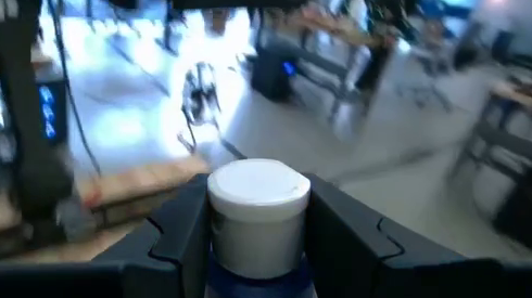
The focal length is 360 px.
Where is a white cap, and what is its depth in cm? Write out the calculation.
Pixel: (257, 188)
Edges: (209, 190), (308, 190)
Apparent span = 308 - 209 = 99 px
Physical span ≈ 2.5 cm
Depth = focal length × physical span / apparent span = 360 × 2.5 / 99 = 9.1 cm
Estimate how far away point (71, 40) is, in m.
4.22
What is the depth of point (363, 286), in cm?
6.5
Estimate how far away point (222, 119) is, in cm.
313.3
